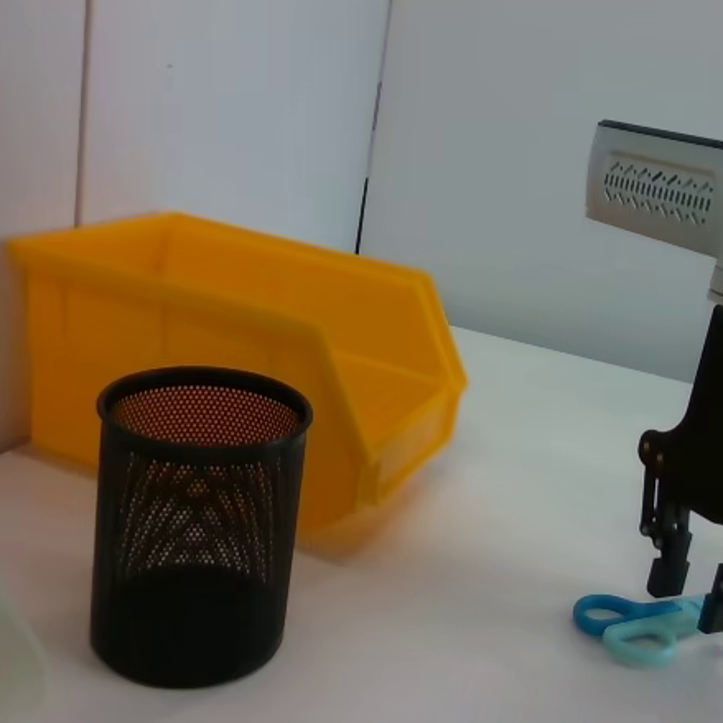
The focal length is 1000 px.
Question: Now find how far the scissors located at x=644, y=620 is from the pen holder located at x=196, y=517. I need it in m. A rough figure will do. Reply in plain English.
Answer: distance from the pen holder to the scissors is roughly 0.22 meters

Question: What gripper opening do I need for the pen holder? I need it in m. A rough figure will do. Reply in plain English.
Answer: The real-world width of the pen holder is close to 0.08 meters.

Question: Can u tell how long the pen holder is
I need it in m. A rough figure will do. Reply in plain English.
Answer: Measured along its longest side, the pen holder is about 0.13 meters.

